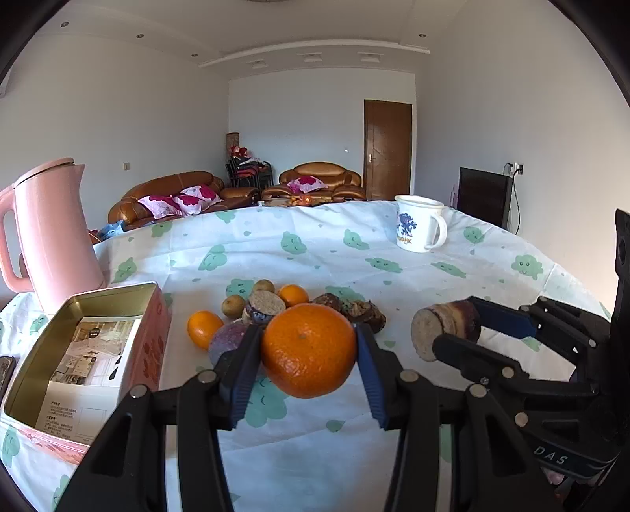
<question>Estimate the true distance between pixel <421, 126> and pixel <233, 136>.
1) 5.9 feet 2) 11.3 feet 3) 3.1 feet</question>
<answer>2)</answer>
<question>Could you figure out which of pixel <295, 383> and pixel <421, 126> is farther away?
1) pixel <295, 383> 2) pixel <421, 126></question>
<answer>2)</answer>
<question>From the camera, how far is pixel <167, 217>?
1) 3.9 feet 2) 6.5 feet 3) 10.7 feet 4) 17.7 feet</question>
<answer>2)</answer>
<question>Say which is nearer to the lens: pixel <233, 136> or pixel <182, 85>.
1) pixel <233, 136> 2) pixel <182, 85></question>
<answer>2)</answer>
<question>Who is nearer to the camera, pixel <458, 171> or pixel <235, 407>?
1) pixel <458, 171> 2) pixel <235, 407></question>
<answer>2)</answer>
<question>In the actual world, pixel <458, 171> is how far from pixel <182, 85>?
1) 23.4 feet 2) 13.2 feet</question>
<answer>2)</answer>
